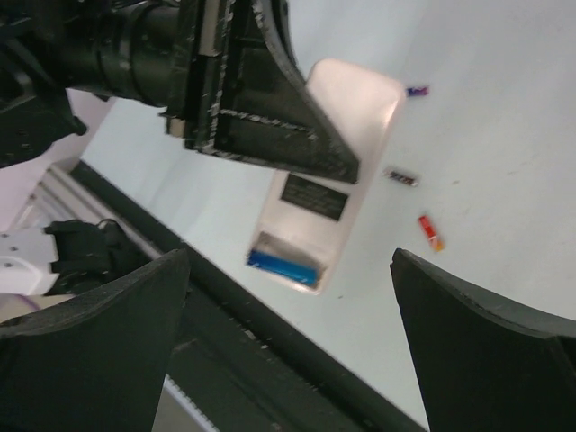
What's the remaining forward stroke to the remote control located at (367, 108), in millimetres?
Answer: 81 mm.
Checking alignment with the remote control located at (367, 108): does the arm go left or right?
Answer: From what I can see, right.
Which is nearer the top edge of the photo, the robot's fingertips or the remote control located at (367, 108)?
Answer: The remote control located at (367, 108) is closer to the top edge than the robot's fingertips.
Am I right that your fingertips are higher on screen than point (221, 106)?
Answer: No.
